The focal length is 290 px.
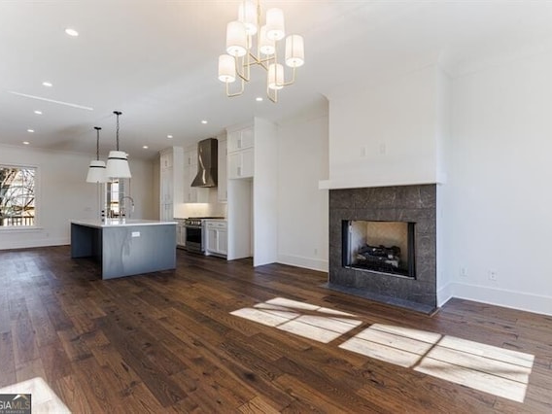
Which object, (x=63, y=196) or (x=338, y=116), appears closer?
(x=338, y=116)

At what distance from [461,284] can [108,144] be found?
29.0 ft

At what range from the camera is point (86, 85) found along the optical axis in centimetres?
421

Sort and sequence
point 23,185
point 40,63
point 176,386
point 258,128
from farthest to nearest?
point 23,185 > point 258,128 > point 40,63 > point 176,386

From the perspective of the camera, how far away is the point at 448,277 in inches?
148

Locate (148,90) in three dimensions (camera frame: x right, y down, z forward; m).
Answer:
(-1.94, -1.77, 4.43)

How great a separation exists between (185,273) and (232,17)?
4115mm

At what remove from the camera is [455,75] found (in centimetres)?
371

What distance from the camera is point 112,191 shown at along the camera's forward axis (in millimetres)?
10186

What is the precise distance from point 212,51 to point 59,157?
8545 millimetres

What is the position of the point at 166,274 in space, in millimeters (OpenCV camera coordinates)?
(-1940, 1202, 5167)

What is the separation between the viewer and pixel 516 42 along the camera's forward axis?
3055mm

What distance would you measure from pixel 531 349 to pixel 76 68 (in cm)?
570

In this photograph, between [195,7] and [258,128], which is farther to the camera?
[258,128]

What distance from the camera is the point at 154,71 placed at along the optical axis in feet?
12.4

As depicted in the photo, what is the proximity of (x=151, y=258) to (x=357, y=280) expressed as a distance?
12.0 feet

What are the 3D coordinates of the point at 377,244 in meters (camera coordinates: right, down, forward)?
(1.53, 0.56, 4.30)

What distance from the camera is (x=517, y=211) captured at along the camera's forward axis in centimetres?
329

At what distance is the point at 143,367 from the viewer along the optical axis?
2.17 meters

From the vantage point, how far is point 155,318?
315cm

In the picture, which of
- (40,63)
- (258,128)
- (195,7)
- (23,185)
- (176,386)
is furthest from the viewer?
(23,185)

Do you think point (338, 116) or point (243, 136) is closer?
point (338, 116)

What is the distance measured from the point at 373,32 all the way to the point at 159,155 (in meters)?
8.40
